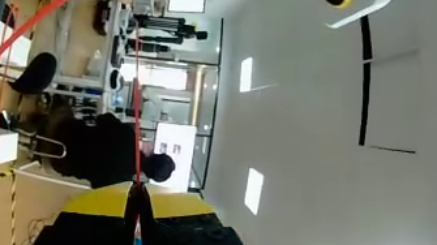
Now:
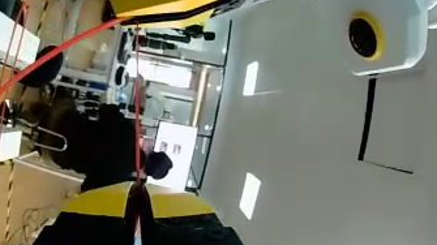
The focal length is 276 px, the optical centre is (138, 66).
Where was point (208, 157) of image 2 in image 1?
[209, 156]
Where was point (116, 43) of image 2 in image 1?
[109, 48]
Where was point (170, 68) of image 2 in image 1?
[165, 70]
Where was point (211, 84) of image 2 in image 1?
[208, 83]
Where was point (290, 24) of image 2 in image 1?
[281, 17]
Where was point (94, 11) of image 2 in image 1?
[85, 18]
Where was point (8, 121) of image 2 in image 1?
[6, 132]
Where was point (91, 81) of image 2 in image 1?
[87, 87]
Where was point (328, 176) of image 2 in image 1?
[330, 165]
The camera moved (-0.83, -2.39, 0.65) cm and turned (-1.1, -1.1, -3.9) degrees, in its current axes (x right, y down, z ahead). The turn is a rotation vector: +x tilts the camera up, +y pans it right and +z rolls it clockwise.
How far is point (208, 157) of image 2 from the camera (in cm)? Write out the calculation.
In image 1: (209, 156)
Lens distortion: too large to triangulate
Depth by eye: about 577.1 cm
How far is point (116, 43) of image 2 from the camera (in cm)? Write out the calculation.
In image 1: (109, 48)
Lens distortion: small
Corrected for the turn = (109, 48) rotated by (1.1, 1.1, 3.9) degrees = (116, 41)
Disparity in y = 41 - 43 = -2 px, too small to triangulate
Depth by eye: about 203.6 cm
